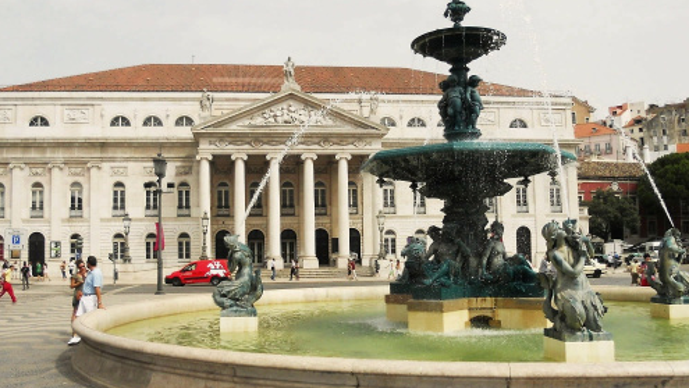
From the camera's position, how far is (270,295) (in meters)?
15.0

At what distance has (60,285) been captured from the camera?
3779cm

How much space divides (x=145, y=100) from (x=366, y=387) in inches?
1921

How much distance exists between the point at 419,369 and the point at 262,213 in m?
46.8

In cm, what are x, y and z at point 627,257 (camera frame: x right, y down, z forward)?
(2106, 479, 5113)

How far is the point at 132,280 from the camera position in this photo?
39758 mm

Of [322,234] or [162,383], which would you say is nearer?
[162,383]

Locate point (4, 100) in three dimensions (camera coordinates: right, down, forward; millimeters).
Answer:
(-25785, -7091, 49688)

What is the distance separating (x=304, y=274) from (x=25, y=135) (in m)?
24.4

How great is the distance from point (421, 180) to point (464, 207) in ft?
3.24

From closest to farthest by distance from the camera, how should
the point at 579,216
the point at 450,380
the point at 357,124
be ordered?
1. the point at 450,380
2. the point at 357,124
3. the point at 579,216

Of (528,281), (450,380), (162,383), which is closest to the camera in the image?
(450,380)

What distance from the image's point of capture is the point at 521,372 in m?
5.46

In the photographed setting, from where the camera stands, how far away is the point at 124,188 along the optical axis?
5055 centimetres

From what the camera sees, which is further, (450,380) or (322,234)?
(322,234)

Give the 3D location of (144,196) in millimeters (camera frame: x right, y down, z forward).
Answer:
(-15364, 209, 50624)

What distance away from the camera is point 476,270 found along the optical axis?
36.9 ft

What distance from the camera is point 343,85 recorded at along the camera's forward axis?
55339 millimetres

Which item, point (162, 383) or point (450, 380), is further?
point (162, 383)

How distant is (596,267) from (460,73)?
91.1 feet

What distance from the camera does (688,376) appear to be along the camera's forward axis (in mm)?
5526

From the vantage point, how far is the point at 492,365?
219 inches

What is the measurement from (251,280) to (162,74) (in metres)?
48.6
